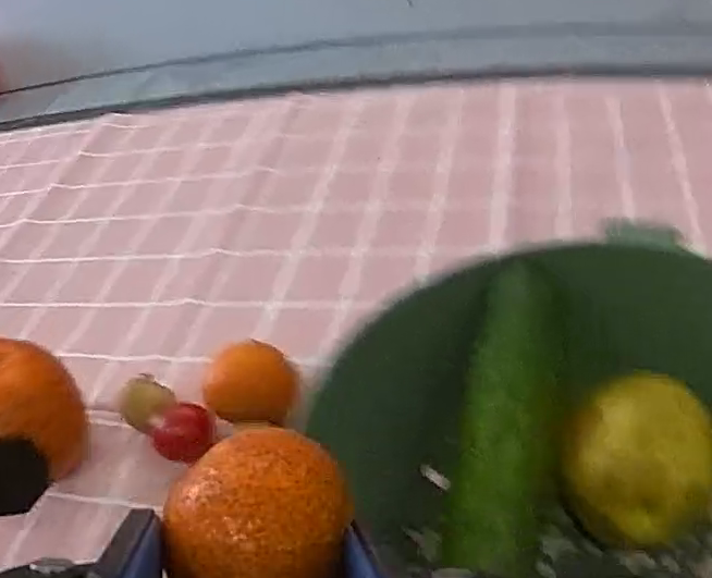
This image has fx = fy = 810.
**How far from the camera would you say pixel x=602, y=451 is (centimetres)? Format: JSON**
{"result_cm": 25.8}

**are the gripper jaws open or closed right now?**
The jaws are open, spread apart on either side of an orange fruit.

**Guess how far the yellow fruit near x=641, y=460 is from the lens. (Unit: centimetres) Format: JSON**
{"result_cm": 25.1}

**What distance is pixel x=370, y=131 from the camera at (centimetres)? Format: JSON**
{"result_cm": 57.4}

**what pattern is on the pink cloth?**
White grid lines

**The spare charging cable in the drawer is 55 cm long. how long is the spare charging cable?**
The spare charging cable is 55 cm long.

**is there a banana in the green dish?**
No, there's no banana in the green dish.

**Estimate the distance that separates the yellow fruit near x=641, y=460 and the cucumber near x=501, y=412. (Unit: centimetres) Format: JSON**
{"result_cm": 5.1}

